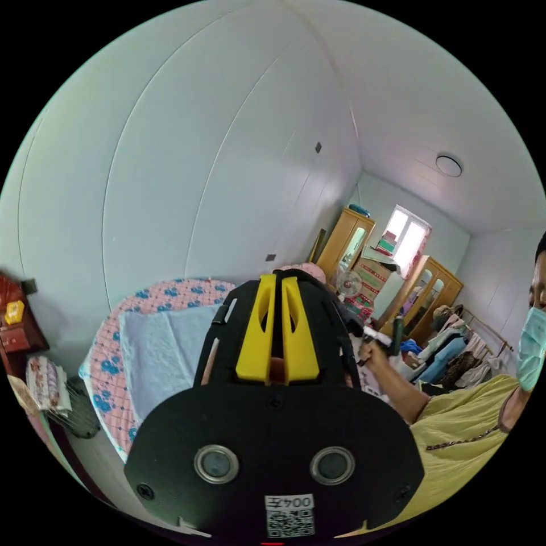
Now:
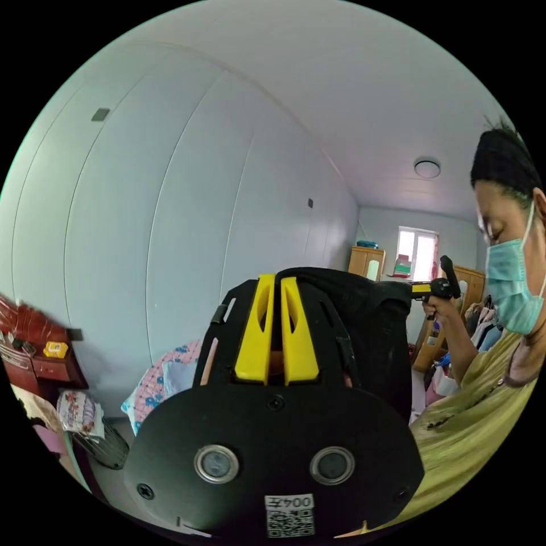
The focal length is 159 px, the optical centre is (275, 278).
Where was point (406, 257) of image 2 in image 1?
[393, 236]
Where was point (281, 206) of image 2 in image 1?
[284, 141]
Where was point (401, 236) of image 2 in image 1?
[395, 214]
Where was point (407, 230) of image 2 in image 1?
[403, 211]
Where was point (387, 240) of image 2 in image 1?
[381, 213]
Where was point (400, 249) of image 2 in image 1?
[390, 227]
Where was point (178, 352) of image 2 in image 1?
[139, 299]
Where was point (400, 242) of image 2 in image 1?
[392, 219]
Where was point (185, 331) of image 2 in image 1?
[148, 272]
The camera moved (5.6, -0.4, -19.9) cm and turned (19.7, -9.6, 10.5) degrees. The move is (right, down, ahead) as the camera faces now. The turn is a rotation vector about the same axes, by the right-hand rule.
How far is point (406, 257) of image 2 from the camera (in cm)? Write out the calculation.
Match in image 1: (393, 236)
Lens distortion: too large to triangulate
Estimated depth ≈ 332.9 cm
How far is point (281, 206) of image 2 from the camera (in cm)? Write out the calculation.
Match in image 1: (284, 141)
Lens distortion: too large to triangulate
Estimated depth ≈ 174.4 cm
